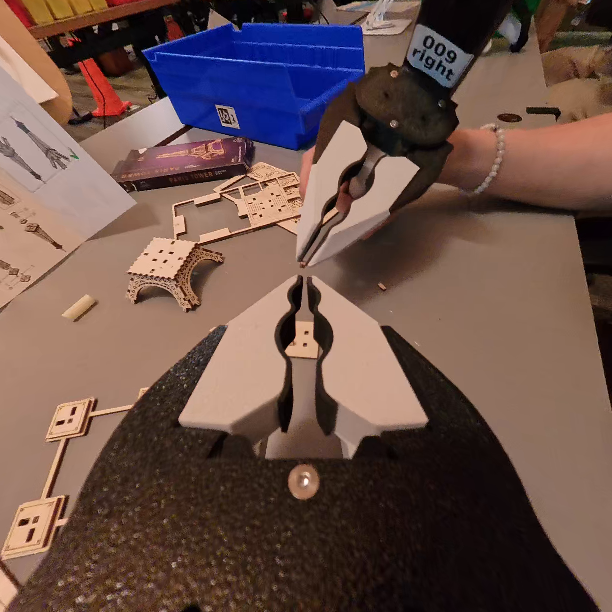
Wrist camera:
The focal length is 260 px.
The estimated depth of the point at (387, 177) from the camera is 0.172 m.
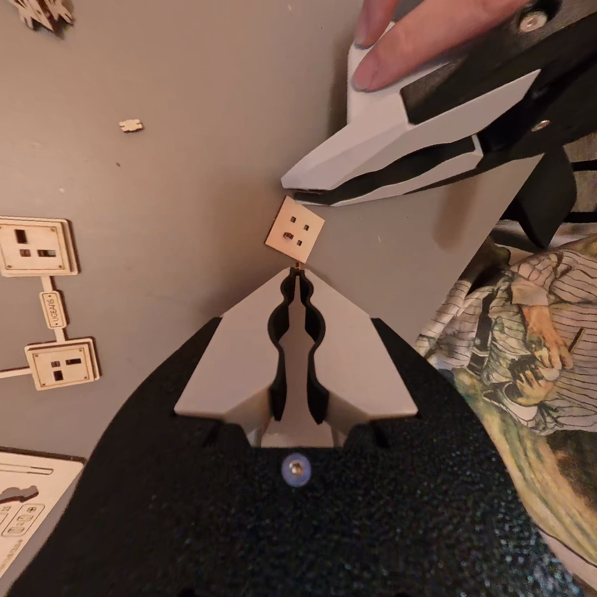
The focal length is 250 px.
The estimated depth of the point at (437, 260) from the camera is 0.238 m.
